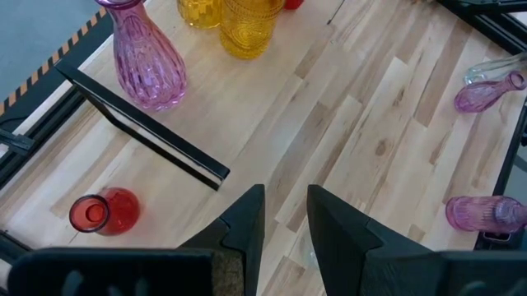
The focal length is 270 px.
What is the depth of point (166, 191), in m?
0.420
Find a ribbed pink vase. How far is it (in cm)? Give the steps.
Location: (149, 61)
Opposite edges: (115, 59), (169, 43)
Span in pixels = sqrt((169 - 115)^2 + (59 - 43)^2) = 56 px
Actual span: about 4.8 cm
Depth = focal length * actual span / span in pixels = 270 * 4.8 / 56 = 23.1 cm
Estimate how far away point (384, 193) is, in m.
0.492
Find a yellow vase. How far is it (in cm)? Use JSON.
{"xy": [249, 16], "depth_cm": 25.7}
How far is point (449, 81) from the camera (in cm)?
57.9
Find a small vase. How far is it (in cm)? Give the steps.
Location: (480, 94)
Opposite edges: (486, 81), (493, 104)
Span in pixels = sqrt((493 - 486)^2 + (104 - 81)^2) = 24 px
Actual span: about 4.7 cm
Depth = focal length * actual span / span in pixels = 270 * 4.7 / 24 = 52.9 cm
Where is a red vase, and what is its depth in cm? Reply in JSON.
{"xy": [103, 212], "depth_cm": 31.4}
